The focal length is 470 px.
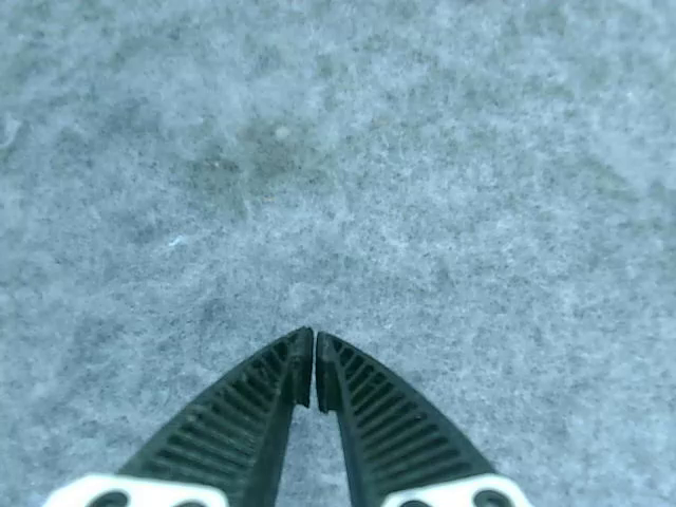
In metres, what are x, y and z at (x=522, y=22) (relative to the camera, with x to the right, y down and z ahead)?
(0.053, -0.071, 0.147)

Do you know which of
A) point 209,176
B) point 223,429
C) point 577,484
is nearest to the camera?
point 223,429

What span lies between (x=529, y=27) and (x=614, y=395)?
110 millimetres

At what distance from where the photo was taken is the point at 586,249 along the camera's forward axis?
0.443 feet

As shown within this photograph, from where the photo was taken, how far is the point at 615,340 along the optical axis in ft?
0.429

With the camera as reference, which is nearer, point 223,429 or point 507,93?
point 223,429

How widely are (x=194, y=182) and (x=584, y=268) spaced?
118 millimetres

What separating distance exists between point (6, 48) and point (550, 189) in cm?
18.4

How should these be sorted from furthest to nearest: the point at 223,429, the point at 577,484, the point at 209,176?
1. the point at 209,176
2. the point at 577,484
3. the point at 223,429

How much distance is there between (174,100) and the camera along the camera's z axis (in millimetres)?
152

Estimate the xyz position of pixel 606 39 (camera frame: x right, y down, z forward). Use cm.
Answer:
(7.8, -6.5, 14.4)

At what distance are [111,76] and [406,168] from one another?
10.1cm

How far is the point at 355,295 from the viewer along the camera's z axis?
138mm

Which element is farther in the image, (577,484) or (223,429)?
(577,484)

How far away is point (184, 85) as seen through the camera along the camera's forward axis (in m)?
0.153

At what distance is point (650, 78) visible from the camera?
0.463 ft

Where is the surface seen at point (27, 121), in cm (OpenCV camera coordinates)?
(-10.5, -4.3, 15.5)

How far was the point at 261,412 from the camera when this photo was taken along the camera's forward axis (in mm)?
94

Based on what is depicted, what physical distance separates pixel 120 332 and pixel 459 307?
0.328 ft

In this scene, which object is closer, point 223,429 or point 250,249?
point 223,429

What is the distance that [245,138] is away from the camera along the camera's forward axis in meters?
0.148

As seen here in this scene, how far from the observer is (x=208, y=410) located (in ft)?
0.302

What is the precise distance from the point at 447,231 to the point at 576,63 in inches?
2.54
